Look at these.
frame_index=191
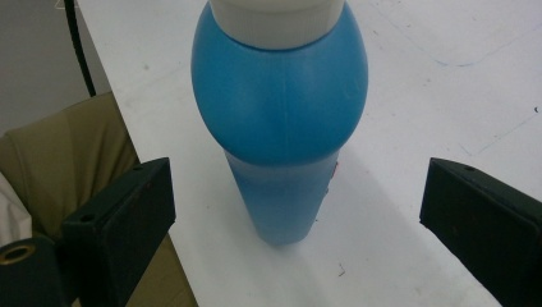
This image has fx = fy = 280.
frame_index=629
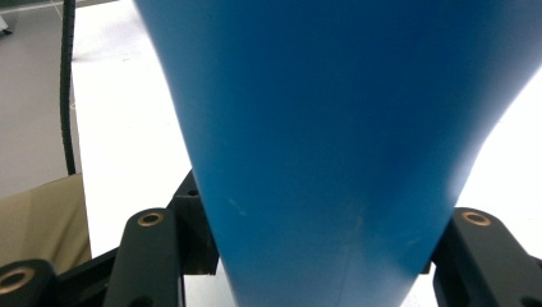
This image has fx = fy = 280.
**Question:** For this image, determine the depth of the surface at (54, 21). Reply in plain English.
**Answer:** The surface at (54, 21) sits about 227.5 cm away.

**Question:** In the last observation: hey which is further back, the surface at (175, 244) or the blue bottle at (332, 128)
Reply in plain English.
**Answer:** The surface at (175, 244) is more distant.

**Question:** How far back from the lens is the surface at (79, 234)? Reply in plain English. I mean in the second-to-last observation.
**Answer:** 5.8 cm or so.

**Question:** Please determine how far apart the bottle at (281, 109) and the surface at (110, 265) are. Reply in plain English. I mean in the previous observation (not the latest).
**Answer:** It's about 5.3 cm.

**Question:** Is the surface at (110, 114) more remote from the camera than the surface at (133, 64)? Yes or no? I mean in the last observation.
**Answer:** no

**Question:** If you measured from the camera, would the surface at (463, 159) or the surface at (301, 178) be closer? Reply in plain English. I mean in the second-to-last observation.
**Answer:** The nearer one is the surface at (301, 178).

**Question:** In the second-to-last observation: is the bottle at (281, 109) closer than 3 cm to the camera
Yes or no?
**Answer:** no

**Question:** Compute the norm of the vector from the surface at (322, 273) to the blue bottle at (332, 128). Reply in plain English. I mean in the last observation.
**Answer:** Around 3.7 cm, point to point.

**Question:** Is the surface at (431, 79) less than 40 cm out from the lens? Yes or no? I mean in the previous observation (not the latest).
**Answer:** yes

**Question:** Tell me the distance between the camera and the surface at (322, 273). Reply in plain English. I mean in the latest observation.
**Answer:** It's about 6.2 cm away.

